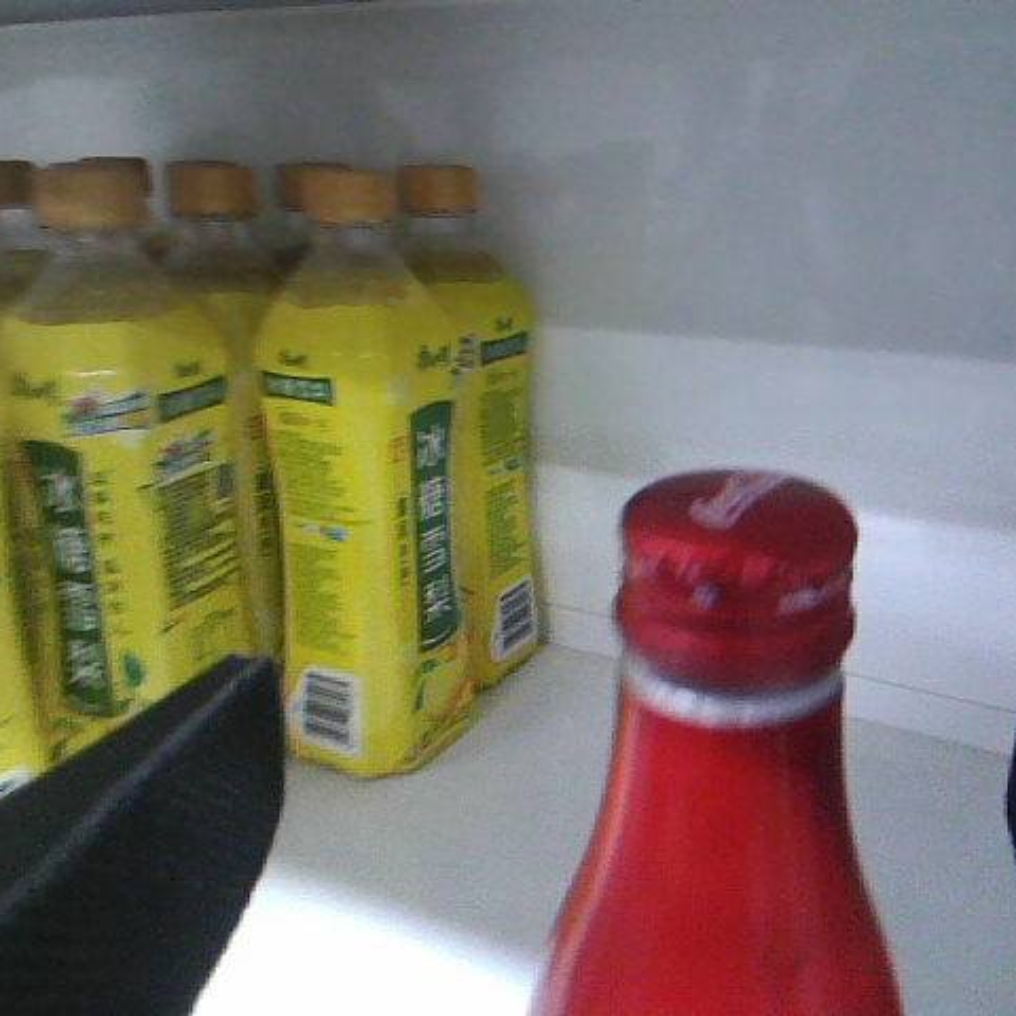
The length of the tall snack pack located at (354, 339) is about 22 cm.
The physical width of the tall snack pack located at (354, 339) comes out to 6 cm.
